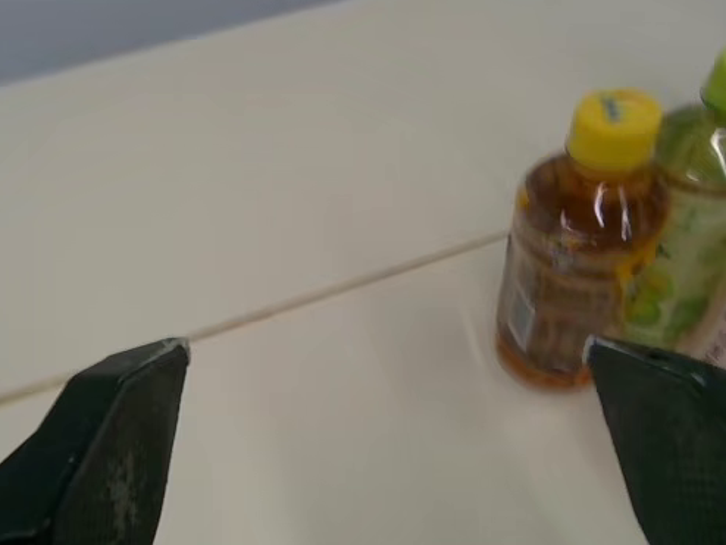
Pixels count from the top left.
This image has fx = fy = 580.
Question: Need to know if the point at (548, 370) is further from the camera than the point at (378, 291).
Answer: nope

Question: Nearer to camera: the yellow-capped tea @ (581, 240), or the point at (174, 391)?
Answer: the point at (174, 391)

